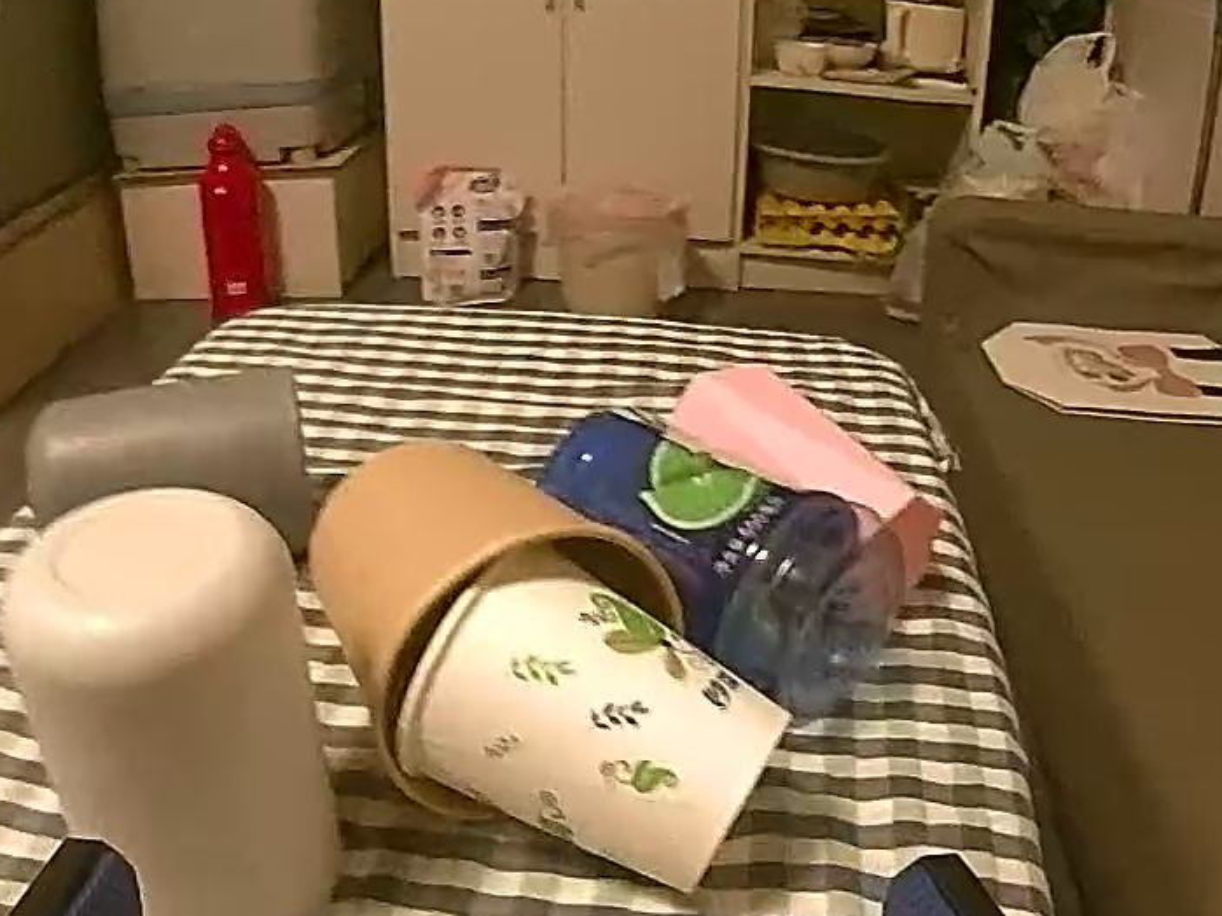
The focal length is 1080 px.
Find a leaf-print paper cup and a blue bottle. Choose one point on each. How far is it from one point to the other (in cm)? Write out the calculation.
Leaf-print paper cup: pixel (605, 729), depth ≈ 24.6 cm
Blue bottle: pixel (736, 546), depth ≈ 29.9 cm
Gap across the image ≈ 6.0 cm
Depth gap = 29.9 - 24.6 = 5.3 cm
Total distance = sqrt(gap across the image^2 + depth gap^2) = sqrt(6.0^2 + 5.3^2) = 8.0 cm
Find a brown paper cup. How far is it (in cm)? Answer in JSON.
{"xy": [465, 555], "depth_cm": 25.7}
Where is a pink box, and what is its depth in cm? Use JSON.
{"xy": [806, 450], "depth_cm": 35.9}
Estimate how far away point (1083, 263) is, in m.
1.102
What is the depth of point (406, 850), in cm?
28.5
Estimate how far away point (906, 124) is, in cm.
205.7
